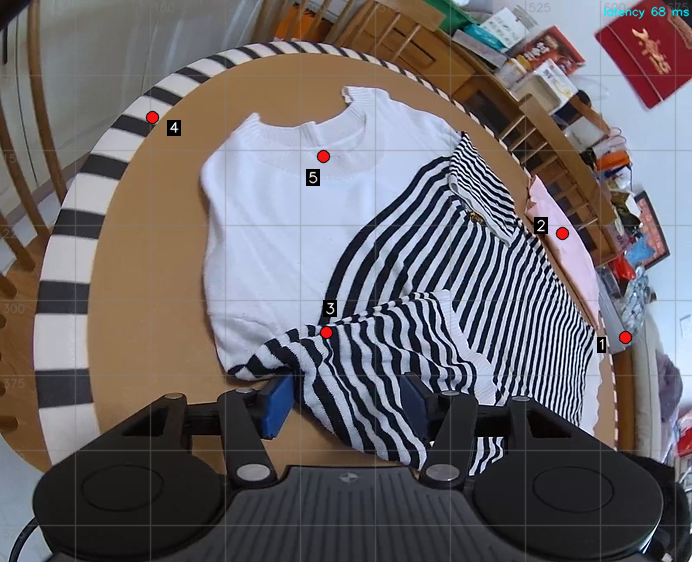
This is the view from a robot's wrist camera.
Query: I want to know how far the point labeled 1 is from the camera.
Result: 1097 millimeters
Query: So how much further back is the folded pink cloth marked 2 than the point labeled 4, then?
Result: 365 millimeters
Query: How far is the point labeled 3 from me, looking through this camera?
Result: 177 millimeters
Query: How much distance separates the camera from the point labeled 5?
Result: 239 millimeters
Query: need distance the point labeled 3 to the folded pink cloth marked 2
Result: 596 millimeters
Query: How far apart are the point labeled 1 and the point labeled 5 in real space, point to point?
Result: 1601 millimeters
